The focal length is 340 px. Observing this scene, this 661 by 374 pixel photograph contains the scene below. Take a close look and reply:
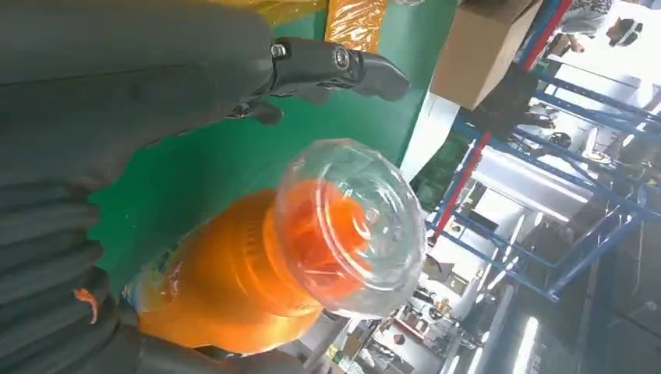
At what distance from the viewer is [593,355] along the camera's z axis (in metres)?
2.337

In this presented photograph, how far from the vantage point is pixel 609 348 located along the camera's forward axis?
2.389 meters

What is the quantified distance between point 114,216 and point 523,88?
1835 millimetres

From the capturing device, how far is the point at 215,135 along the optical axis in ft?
1.018

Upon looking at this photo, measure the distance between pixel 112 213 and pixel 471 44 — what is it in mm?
754

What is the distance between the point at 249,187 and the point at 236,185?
0.023 m

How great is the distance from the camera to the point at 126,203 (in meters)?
0.257

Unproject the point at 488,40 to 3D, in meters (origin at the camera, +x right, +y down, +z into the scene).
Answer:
(0.330, -0.319, 0.711)

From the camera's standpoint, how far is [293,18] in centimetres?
33.0

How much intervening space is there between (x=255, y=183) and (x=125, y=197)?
166mm

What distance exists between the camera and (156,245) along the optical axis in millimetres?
305

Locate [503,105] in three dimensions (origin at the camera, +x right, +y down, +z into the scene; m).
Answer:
(0.866, -0.429, 1.698)

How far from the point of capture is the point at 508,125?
1.703 m

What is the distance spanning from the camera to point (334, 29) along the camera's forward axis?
392mm

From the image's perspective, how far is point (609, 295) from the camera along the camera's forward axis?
8.686 feet

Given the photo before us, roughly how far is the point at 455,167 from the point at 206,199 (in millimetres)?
2476

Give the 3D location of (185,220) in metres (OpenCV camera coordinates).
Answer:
(-0.147, 0.031, 0.326)
